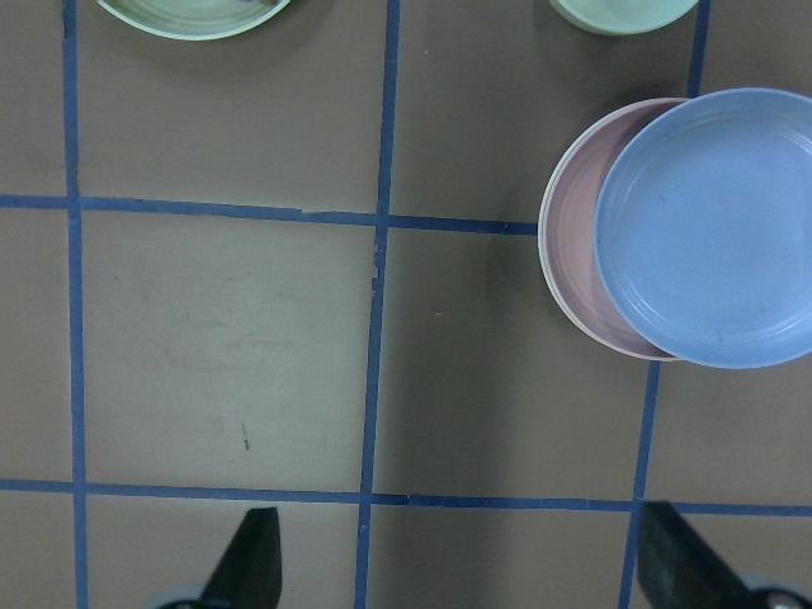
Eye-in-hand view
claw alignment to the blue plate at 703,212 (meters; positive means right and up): [+0.220, +0.097]
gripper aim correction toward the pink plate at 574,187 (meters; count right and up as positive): [+0.116, +0.117]
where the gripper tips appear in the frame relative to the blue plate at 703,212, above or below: below
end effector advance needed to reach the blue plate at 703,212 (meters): 0.324
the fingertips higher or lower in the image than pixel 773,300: lower
